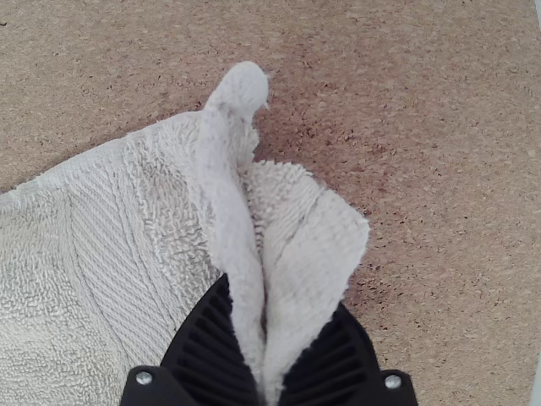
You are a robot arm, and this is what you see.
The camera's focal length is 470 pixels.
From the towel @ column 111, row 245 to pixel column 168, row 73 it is 5.2 centimetres.
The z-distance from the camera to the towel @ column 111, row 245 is 12.6 centimetres.
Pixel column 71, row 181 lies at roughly 12.5 centimetres from the camera.
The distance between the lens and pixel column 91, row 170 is 12.5 centimetres.
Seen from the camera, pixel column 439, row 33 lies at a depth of 11.9 centimetres.
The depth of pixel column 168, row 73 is 12.4 centimetres.
